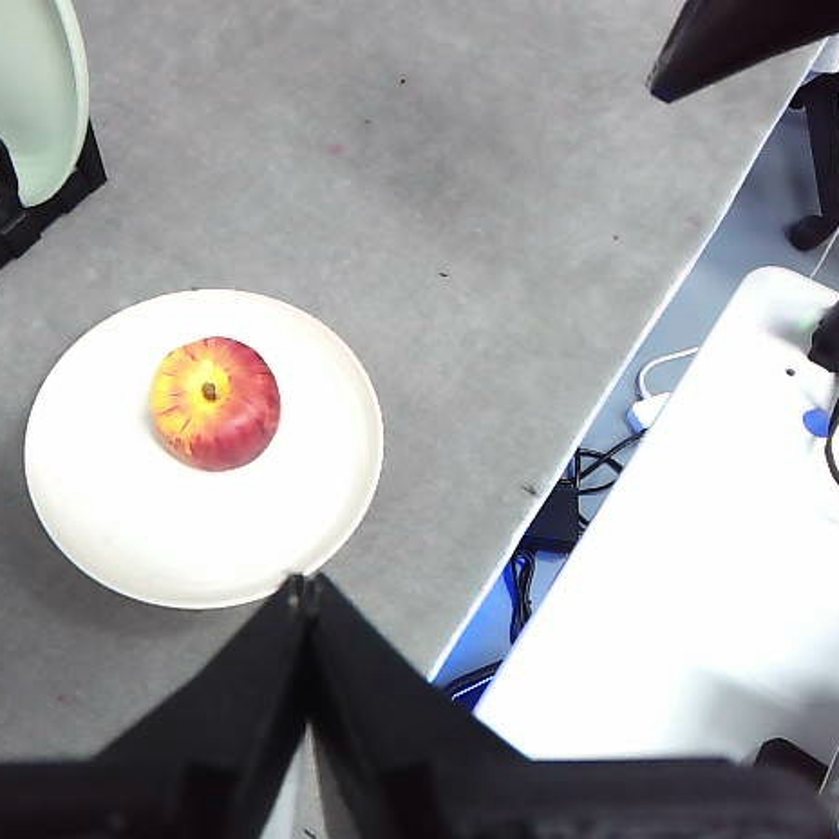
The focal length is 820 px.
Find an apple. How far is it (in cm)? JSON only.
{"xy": [214, 402], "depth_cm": 45.1}
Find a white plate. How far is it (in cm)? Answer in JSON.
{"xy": [167, 532], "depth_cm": 45.5}
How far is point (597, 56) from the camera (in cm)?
65.4
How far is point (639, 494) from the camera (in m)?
0.480
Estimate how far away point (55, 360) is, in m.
0.516
